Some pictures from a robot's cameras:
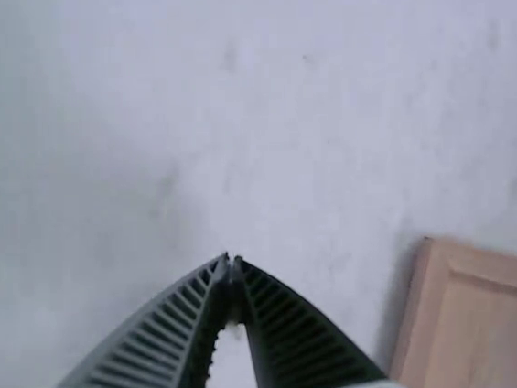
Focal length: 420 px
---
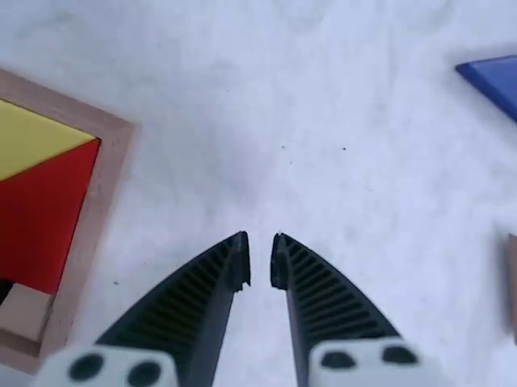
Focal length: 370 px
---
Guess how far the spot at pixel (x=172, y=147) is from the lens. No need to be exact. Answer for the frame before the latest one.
Close to 144 millimeters.
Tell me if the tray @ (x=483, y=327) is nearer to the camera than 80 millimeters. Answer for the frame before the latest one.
No
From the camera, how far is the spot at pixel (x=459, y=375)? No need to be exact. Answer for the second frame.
173 millimeters.
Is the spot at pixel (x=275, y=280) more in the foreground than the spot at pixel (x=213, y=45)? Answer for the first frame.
Yes
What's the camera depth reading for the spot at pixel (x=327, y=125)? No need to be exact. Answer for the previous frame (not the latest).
About 146 millimeters from the camera.
